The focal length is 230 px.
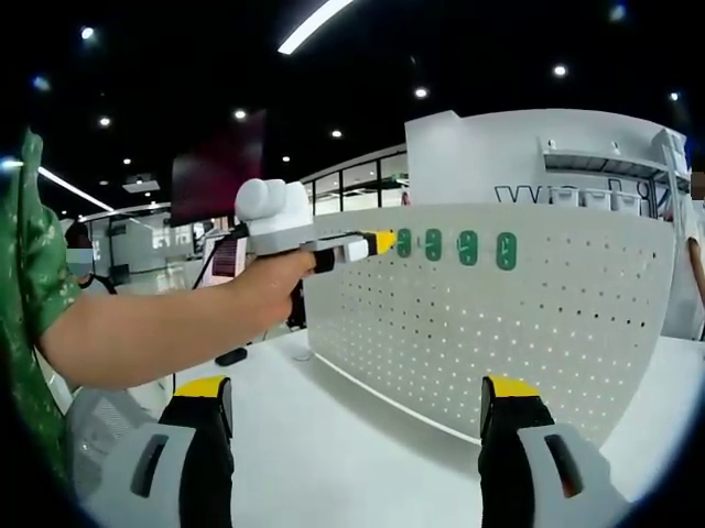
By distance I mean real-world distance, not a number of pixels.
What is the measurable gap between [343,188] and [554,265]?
15.756 ft

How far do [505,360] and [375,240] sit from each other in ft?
0.76

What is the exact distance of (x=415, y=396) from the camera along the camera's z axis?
36.6 centimetres

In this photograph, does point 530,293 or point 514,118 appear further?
point 514,118

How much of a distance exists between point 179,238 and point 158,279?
44.08 inches

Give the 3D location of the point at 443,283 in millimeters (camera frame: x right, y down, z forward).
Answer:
(119, 15, 305)

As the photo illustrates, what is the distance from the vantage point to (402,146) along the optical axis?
3.50 meters

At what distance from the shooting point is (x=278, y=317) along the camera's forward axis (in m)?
0.22

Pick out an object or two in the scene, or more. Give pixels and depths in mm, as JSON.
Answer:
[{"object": "white table", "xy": [331, 440], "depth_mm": 319}, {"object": "standing pegboard", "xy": [519, 330], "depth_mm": 228}]

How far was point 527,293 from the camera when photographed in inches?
8.59

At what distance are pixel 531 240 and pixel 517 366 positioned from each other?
0.16 m

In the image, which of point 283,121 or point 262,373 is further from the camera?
point 283,121

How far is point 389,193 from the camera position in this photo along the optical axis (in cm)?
385.9

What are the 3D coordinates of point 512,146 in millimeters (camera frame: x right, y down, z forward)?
(1733, -1394, 1869)

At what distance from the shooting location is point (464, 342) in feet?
0.95

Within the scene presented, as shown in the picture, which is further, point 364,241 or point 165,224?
point 165,224

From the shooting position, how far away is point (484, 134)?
2.05 m

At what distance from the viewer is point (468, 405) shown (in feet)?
0.94
